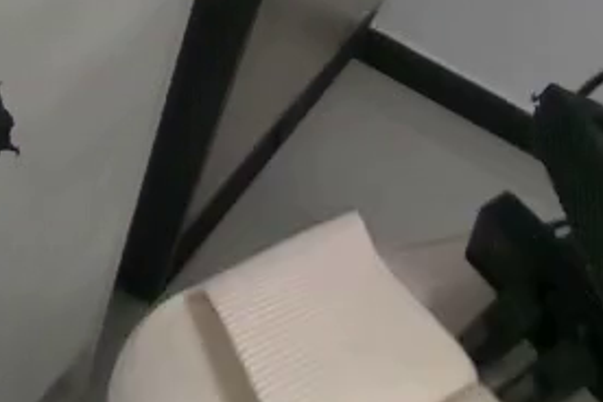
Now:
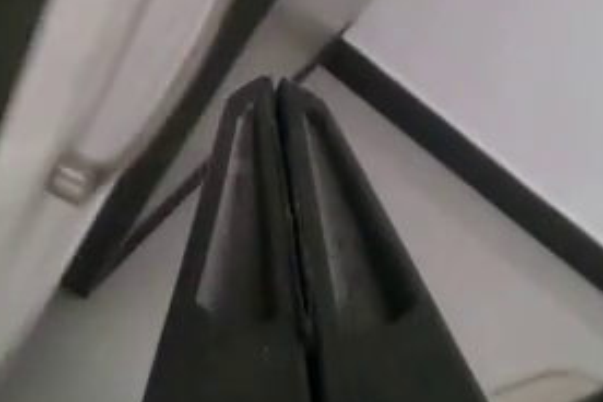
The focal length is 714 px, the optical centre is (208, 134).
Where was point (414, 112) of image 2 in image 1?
[448, 89]
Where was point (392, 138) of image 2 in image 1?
[430, 118]
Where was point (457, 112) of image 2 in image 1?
[491, 82]
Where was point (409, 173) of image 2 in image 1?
[452, 148]
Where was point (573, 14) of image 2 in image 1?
out of view
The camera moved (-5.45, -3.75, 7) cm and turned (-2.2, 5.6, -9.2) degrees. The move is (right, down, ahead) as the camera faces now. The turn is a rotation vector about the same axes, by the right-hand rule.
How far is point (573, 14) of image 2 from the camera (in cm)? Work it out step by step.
In image 1: out of view, so can't triangulate
Estimated depth ~ 131.5 cm
